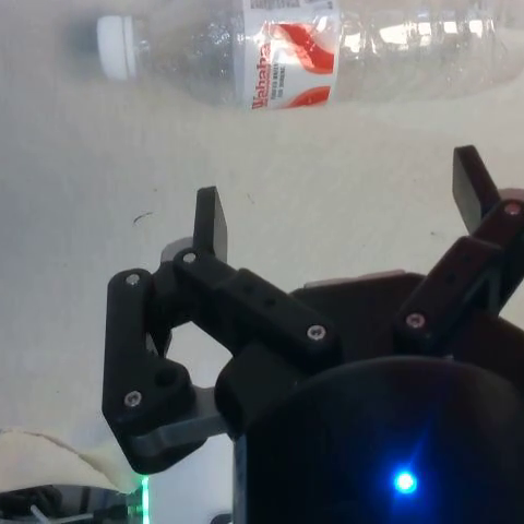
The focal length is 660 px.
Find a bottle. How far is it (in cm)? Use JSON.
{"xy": [330, 49], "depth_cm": 33.6}
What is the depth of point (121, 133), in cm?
42.3
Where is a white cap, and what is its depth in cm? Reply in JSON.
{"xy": [118, 46], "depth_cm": 33.9}
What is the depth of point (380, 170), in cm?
47.4
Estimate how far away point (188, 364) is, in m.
0.590
